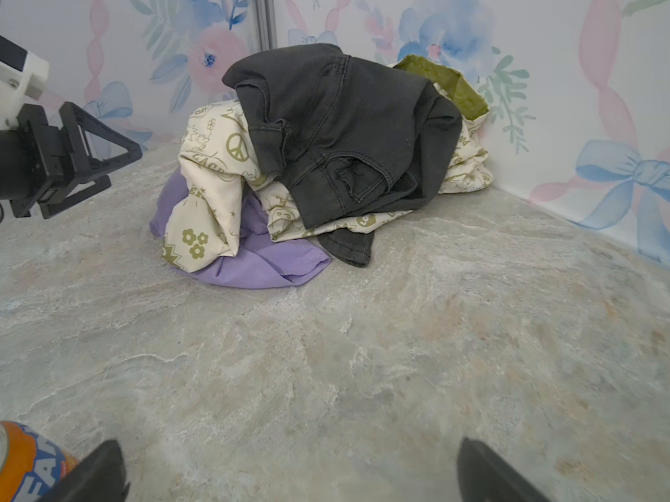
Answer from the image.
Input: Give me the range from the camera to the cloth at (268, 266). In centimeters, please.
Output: 41.2
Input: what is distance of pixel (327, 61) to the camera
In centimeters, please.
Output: 47.2
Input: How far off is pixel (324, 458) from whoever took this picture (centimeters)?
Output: 30.0
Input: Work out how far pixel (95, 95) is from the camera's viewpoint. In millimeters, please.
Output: 577
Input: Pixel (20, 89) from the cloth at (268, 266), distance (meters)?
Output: 0.282
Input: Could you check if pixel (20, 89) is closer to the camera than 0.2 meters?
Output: No.
